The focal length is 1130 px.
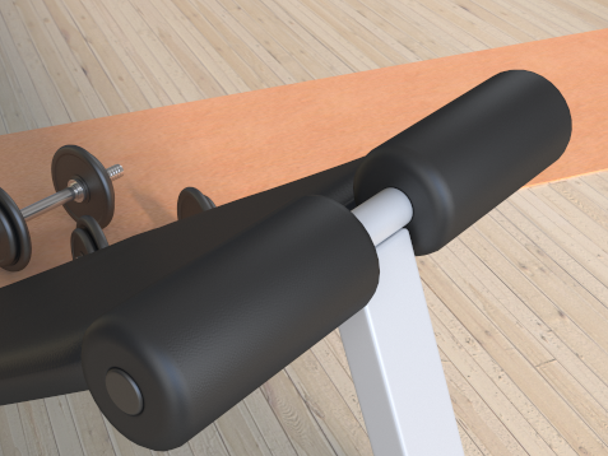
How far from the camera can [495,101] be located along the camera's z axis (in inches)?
32.2

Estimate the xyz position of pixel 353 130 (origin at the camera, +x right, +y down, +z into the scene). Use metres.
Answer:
(0.11, -0.22, 2.56)

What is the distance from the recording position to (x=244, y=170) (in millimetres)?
2401

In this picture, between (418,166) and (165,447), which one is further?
(418,166)

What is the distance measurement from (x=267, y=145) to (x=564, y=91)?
0.75 meters

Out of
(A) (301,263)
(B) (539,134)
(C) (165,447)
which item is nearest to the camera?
(C) (165,447)

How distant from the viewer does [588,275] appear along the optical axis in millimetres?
1999

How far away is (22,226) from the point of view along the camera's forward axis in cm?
196

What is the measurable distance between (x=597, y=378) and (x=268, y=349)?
4.03 feet

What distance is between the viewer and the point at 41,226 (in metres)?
2.22

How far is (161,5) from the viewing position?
340cm

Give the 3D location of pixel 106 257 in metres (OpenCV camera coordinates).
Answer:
(-0.19, 0.03, 1.08)

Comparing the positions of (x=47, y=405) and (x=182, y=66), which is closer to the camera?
(x=47, y=405)

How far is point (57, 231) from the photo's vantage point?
220 cm

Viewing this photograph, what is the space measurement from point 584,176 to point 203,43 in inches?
47.7

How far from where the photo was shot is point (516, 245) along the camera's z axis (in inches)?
82.7

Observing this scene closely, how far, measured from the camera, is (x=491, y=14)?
321cm

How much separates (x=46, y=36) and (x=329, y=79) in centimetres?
90

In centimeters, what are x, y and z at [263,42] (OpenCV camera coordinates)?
(-11, -51, 308)

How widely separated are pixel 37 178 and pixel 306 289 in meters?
1.85

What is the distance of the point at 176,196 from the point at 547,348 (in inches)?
33.5

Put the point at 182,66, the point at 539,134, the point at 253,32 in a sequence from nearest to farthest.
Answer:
the point at 539,134 < the point at 182,66 < the point at 253,32
